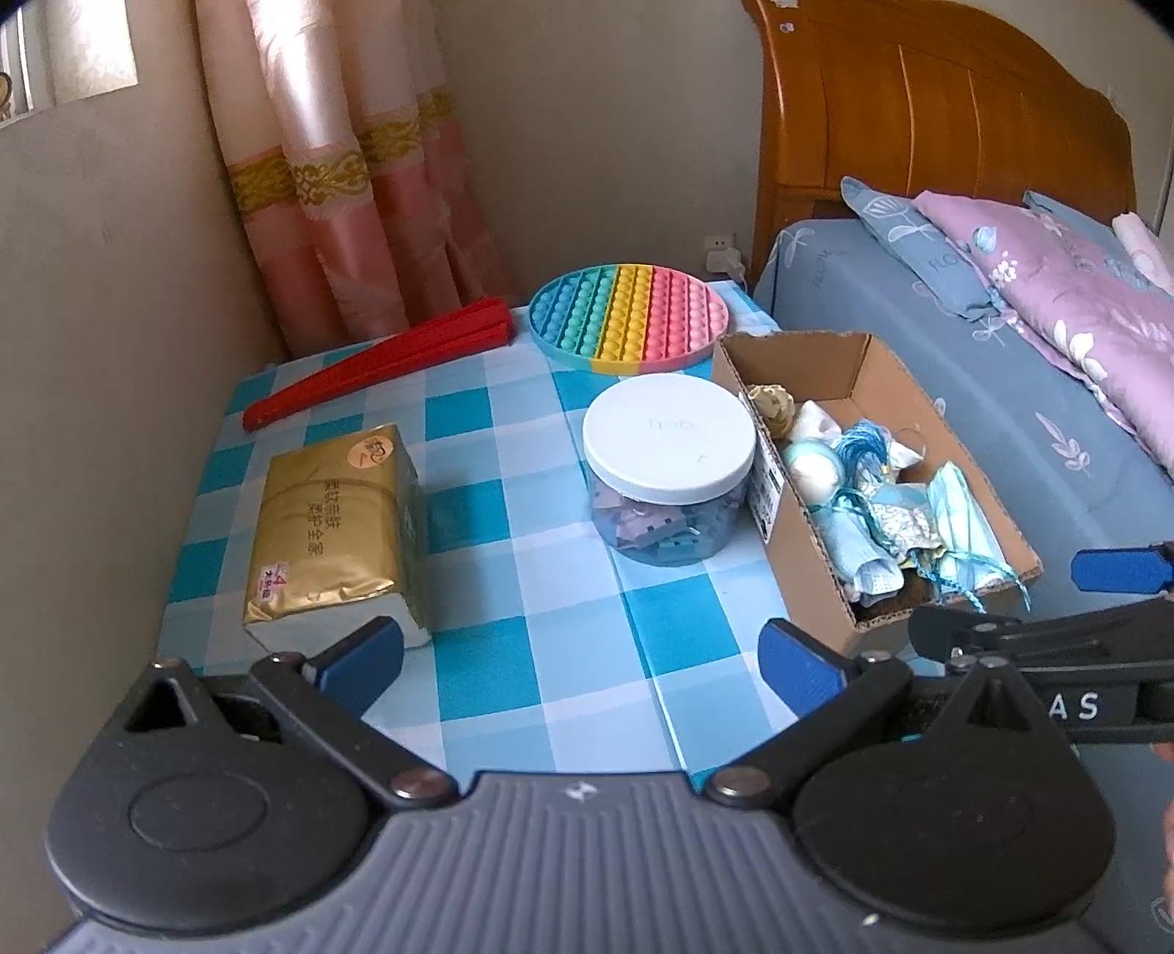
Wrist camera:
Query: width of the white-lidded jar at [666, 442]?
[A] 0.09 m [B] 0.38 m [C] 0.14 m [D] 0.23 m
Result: [A]
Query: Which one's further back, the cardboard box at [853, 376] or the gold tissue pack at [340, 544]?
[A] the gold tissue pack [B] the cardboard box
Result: [B]
